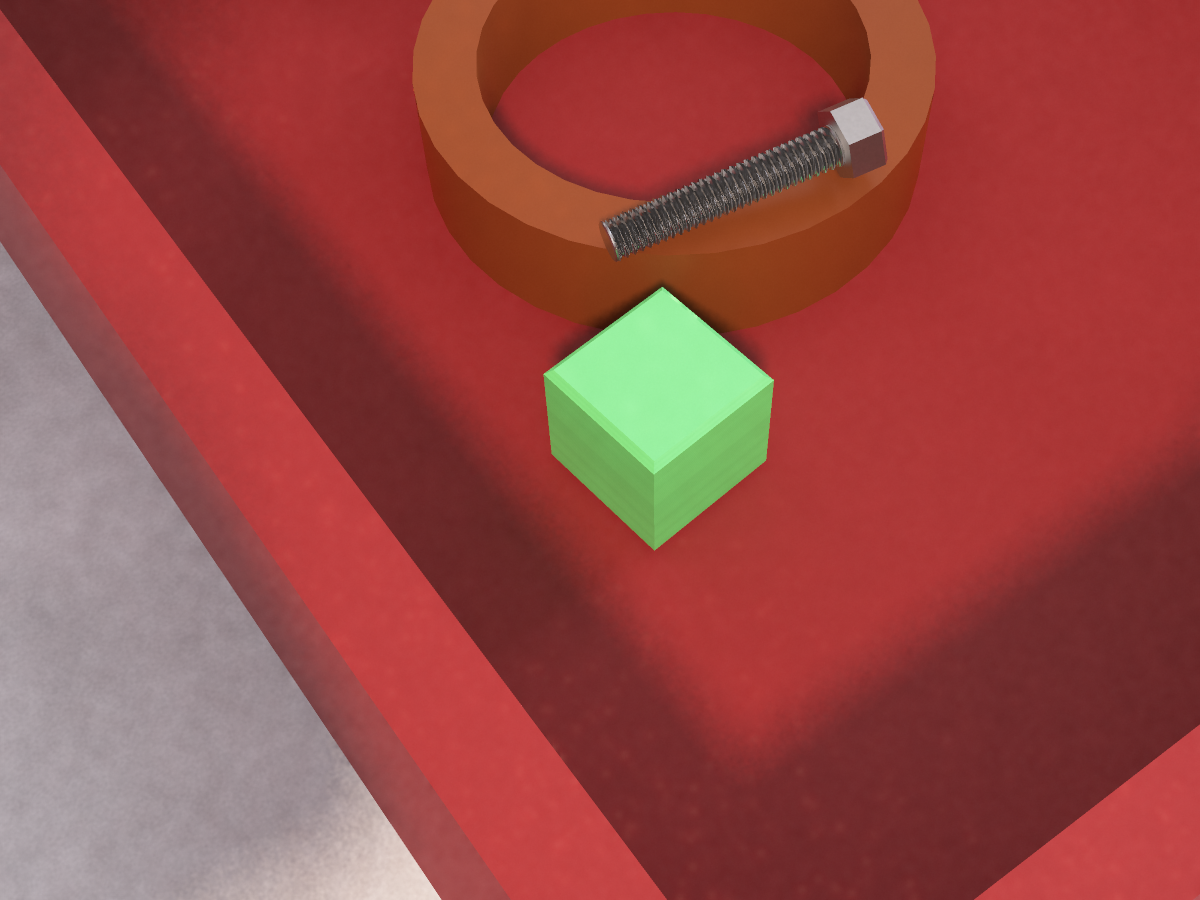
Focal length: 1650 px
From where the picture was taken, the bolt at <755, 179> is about 29cm away.
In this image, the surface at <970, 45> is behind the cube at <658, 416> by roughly 8cm.
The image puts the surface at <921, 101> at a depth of 31cm.
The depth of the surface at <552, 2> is 35cm.
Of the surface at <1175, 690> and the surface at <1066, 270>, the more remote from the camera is the surface at <1066, 270>.
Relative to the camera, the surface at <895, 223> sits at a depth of 32cm.
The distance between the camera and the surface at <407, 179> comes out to 33cm.
